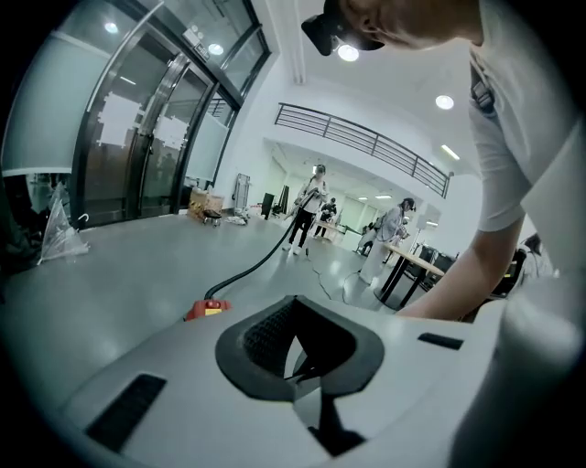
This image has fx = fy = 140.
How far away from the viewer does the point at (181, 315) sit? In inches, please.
Depth: 25.6 in.
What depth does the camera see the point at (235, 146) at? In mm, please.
Roughly 2602 mm from the viewpoint.
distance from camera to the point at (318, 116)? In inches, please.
Roughly 130.2 in.
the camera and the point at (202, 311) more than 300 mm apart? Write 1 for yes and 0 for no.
1
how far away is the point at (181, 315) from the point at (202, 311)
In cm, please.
They're about 48.4 cm apart.
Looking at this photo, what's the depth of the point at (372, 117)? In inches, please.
Around 121.3 in.
